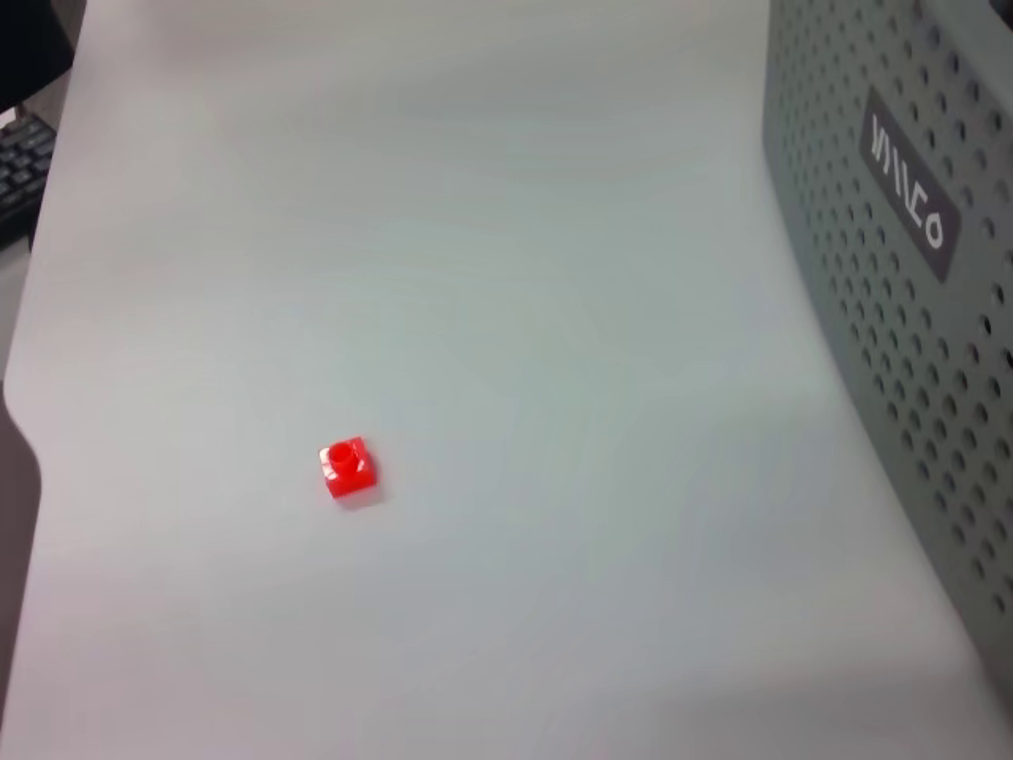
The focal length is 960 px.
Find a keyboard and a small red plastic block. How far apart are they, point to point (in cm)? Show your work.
Keyboard: at (26, 138), depth ≈ 77.3 cm
Small red plastic block: at (345, 463), depth ≈ 32.2 cm
Gap in the image plane ≈ 40.2 cm
Depth gap = 77.3 - 32.2 = 45.1 cm
Straight-line distance = sqrt(gap in the image plane^2 + depth gap^2) = sqrt(40.2^2 + 45.1^2) = 60.4 cm
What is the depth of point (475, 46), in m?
0.480
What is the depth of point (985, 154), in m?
0.199
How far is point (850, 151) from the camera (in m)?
0.274
